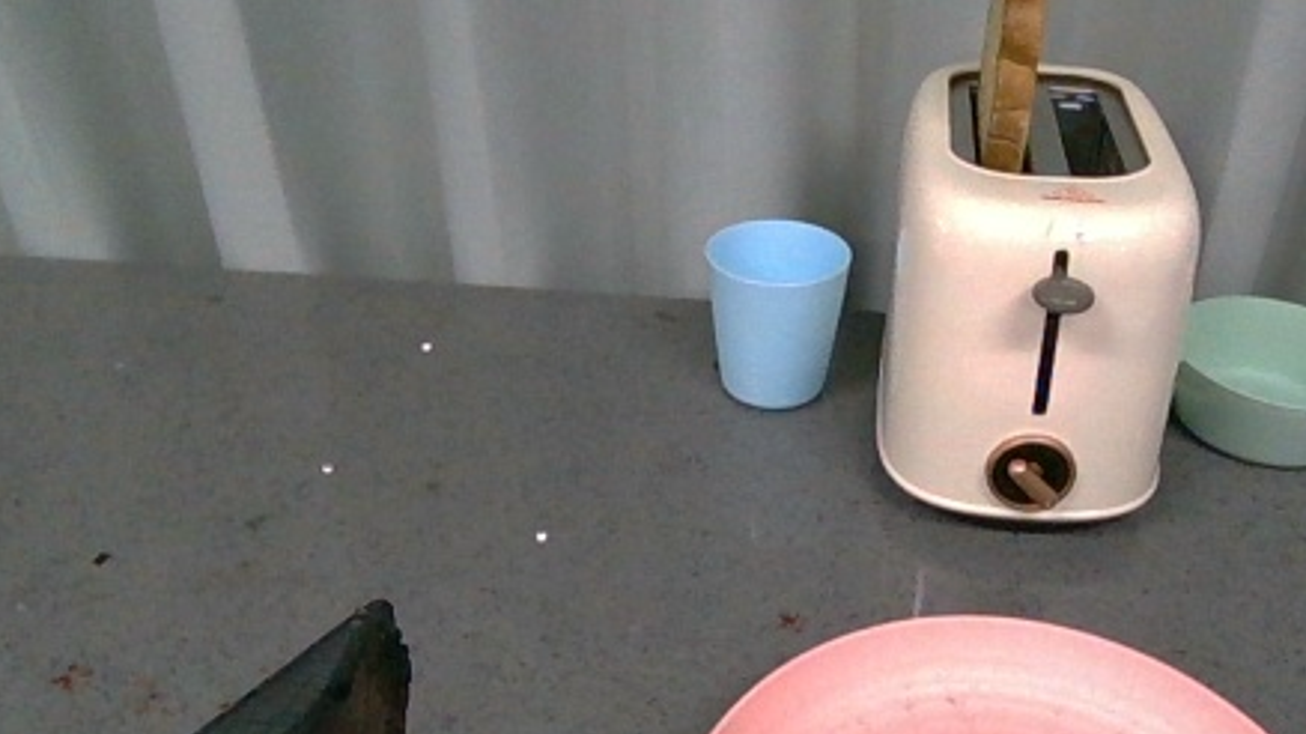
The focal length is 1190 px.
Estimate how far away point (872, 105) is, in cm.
70.5
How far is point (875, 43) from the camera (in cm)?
68.8
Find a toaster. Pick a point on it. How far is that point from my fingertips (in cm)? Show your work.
Where the fingertips would meet: pixel (890, 647), depth ≈ 10.2 cm
Toaster: pixel (1042, 281), depth ≈ 48.1 cm
Forward = object depth − fingertip depth = 48.1 − 10.2 = 37.9 cm
Right of the fingertips ≈ 9.5 cm
Down from the fingertips ≈ -6.8 cm
Total distance = √(forward² + right² + down²) = √(37.9² + 9.5² + (-6.8)²) = 39.7 cm
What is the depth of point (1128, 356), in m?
0.510
